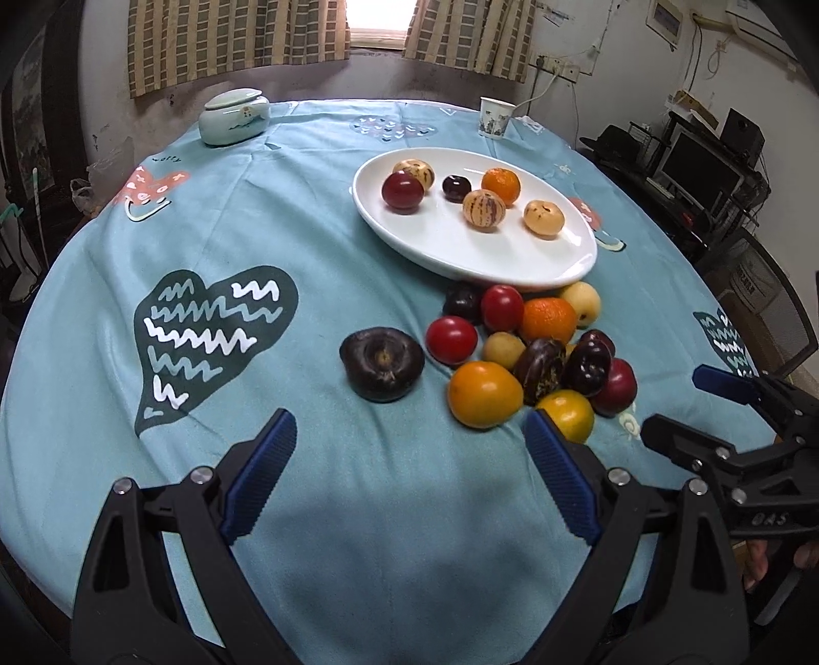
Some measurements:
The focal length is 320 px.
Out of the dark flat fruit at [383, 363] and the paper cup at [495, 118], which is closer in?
the dark flat fruit
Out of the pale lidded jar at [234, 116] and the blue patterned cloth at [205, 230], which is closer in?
the blue patterned cloth
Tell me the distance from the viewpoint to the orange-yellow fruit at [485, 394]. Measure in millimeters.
approx. 161 mm
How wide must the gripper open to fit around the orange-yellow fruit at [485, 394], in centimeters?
approx. 4 cm
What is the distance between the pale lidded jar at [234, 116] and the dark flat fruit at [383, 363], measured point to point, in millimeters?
approx. 499 mm
